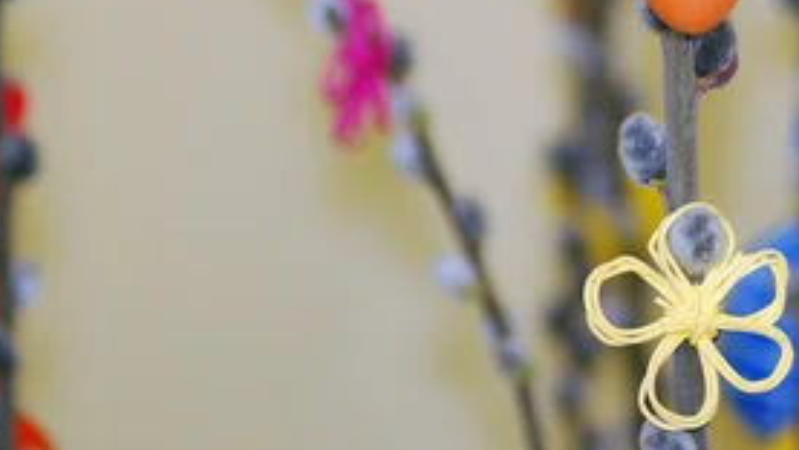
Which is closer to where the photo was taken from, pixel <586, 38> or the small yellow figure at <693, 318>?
The small yellow figure at <693, 318>
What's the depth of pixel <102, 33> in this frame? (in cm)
99.1cm
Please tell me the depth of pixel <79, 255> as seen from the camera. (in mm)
981mm
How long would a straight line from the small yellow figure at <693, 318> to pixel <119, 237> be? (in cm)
50.3cm
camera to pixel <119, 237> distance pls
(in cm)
98.9cm
